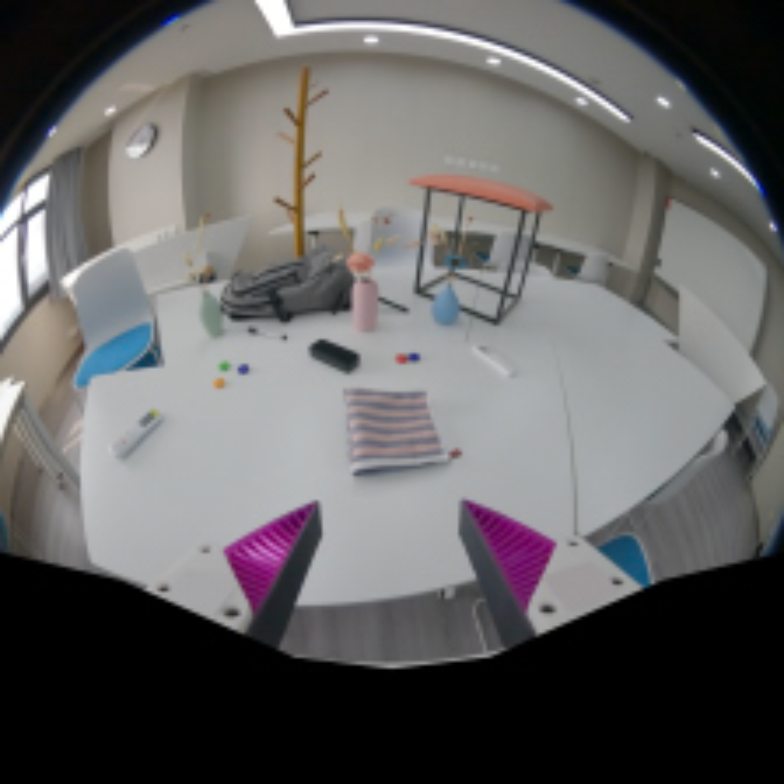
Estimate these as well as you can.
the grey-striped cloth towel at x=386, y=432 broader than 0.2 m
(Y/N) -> N
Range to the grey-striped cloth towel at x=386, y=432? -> 58.4 cm
